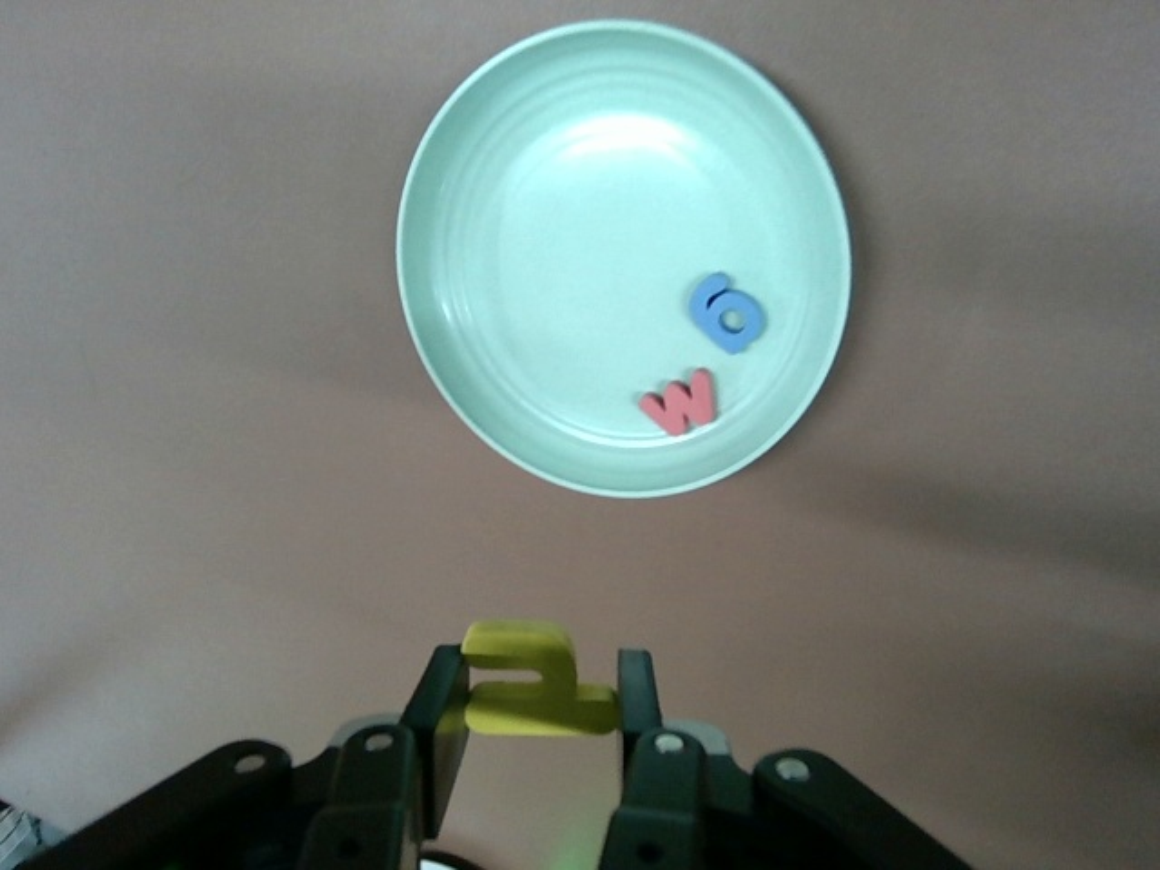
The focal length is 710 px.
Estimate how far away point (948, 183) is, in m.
0.267
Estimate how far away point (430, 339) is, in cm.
34.0
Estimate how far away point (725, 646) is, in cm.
38.5
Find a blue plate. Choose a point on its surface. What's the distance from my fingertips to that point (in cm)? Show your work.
Where the fingertips would meet: pixel (541, 708), depth ≈ 16.4 cm
Blue plate: pixel (613, 162), depth ≈ 29.9 cm
Forward = object depth - fingertip depth = 29.9 - 16.4 = 13.5 cm
Right of the fingertips ≈ 2.2 cm
Down from the fingertips ≈ -18.2 cm
Straight-line distance = √(forward² + right² + down²) = √(13.5² + 2.2² + (-18.2)²) = 22.8 cm
